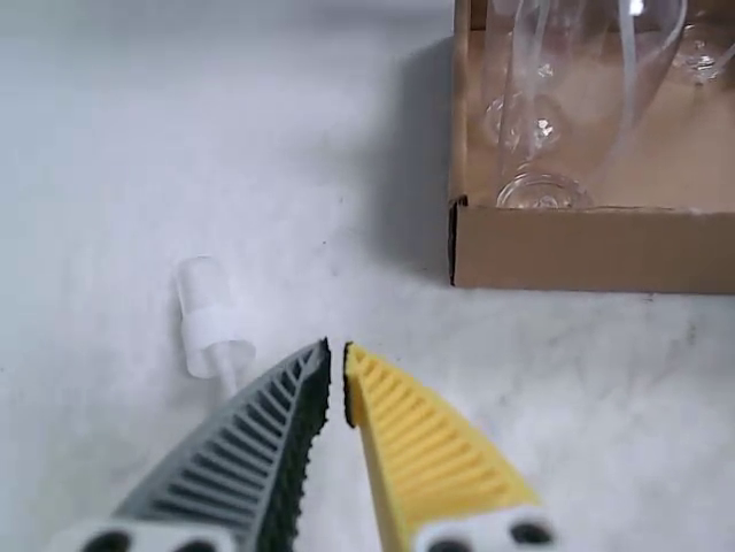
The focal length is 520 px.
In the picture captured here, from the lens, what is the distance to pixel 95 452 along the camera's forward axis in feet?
0.559

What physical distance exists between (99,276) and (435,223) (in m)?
0.135

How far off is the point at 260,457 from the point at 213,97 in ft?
0.684

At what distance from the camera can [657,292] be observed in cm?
17.3

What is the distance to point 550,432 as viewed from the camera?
156 millimetres

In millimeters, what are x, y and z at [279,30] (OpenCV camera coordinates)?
(-47, -130, 274)

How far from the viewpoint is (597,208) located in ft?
0.464

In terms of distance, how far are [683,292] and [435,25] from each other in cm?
17.3

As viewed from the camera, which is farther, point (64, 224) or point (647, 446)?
point (64, 224)

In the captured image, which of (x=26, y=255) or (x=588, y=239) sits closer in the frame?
(x=588, y=239)

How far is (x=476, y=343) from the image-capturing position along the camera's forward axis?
17.3 cm

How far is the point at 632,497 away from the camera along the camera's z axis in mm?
145

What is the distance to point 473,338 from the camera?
0.571 feet

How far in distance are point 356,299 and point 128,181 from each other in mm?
123

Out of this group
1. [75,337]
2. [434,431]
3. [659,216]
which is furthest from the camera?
[75,337]

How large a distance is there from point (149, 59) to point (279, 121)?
3.70 inches

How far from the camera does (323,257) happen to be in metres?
0.198

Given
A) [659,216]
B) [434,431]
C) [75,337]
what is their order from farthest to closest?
[75,337], [659,216], [434,431]

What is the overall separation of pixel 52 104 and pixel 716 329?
0.310 metres

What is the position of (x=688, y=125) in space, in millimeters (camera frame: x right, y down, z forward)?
(128, -61, 208)

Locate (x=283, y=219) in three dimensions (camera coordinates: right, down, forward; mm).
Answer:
(-35, -24, 210)

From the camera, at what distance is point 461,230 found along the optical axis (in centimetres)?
15.3
